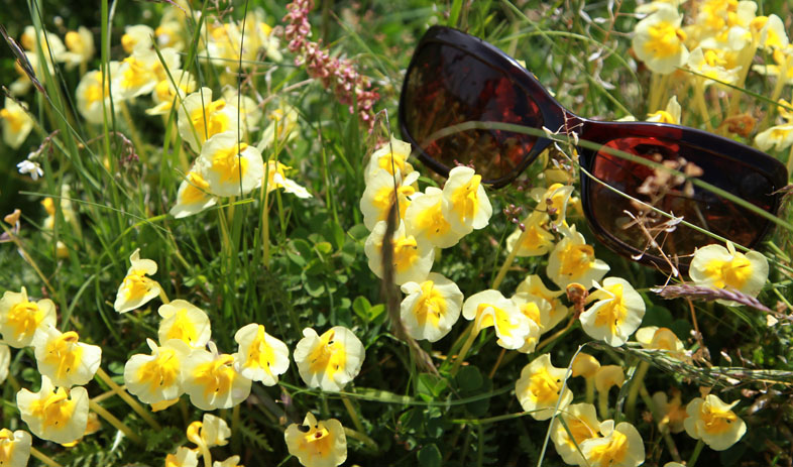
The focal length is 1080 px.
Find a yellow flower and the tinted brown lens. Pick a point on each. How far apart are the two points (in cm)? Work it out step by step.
Yellow flower: pixel (54, 412), depth ≈ 34.9 cm
Tinted brown lens: pixel (677, 196), depth ≈ 37.8 cm
Offset in the image plane ≈ 22.0 cm
Depth offset = 37.8 − 34.9 = 2.9 cm
Total distance = √(offset in the image plane² + depth offset²) = √(22.0² + 2.9²) = 22.2 cm
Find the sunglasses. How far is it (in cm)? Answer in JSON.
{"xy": [608, 153], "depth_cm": 37.2}
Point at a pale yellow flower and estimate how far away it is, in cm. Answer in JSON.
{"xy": [728, 269], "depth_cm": 35.2}
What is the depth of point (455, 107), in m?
0.422
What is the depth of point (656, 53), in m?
0.414
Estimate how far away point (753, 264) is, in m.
0.352
